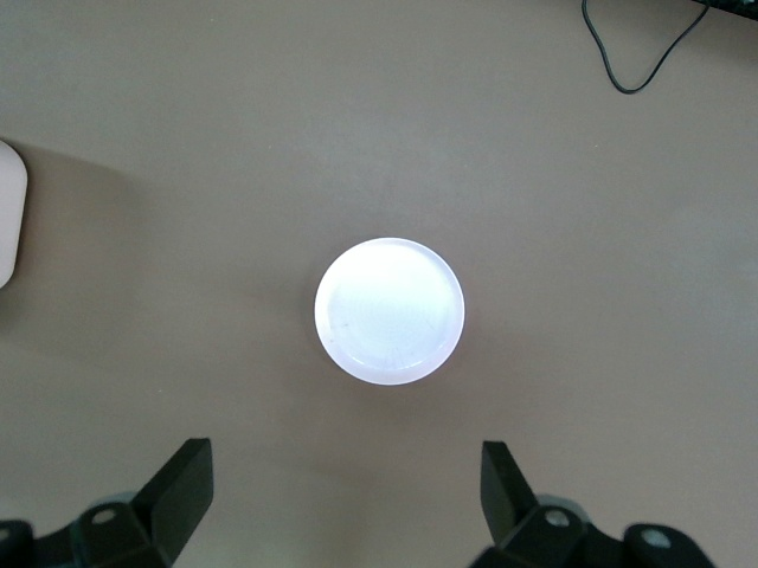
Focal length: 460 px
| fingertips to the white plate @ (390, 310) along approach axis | 41.3cm |
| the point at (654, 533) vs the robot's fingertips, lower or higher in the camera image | Lower |
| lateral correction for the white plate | Right |
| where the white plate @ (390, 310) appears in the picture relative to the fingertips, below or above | Above |
